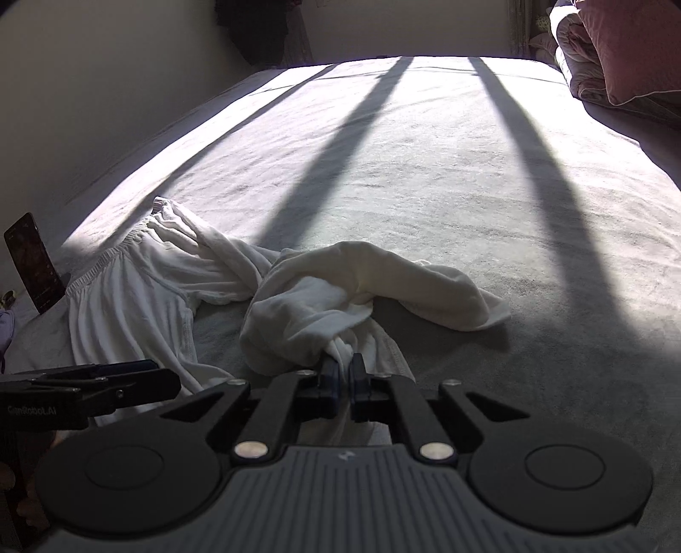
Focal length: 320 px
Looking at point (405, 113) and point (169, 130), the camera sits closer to point (405, 113).
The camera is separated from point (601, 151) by 331mm.
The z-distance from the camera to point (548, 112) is 454mm.
